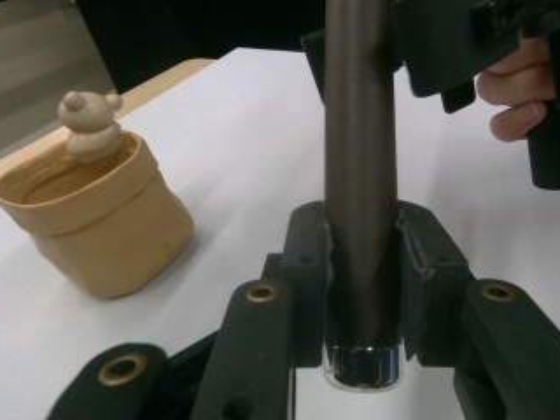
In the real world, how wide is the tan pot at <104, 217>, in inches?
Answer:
3.1 inches
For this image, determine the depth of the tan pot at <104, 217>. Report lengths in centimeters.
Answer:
19.8 centimeters
